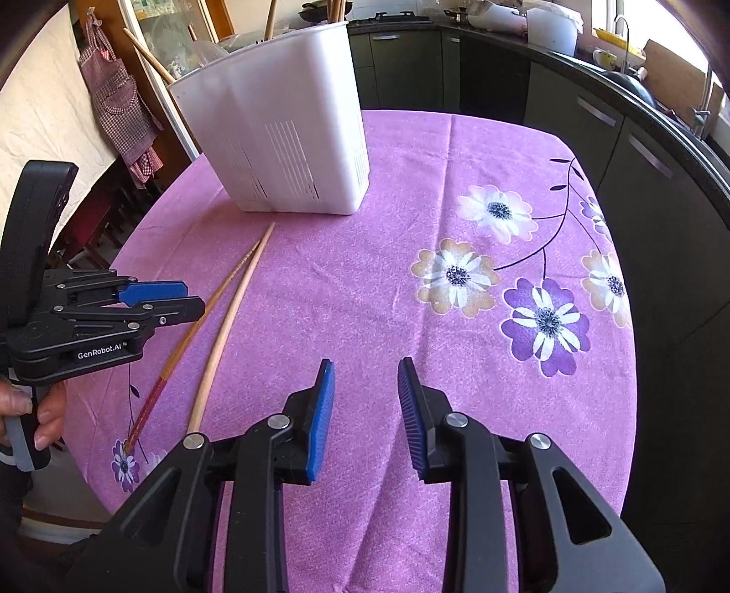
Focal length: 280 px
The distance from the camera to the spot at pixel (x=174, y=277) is 0.234 meters.
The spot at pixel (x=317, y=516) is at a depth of 0.122 meters.
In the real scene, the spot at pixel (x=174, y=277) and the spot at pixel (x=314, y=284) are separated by 0.156 meters, point to point.
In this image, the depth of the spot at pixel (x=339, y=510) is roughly 0.123 meters.
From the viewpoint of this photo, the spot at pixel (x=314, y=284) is 0.202 meters away.
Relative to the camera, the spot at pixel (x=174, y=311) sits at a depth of 0.154 meters.
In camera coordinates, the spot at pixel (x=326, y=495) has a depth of 0.129 meters.
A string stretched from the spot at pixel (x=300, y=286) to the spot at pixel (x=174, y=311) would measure 0.093 meters.
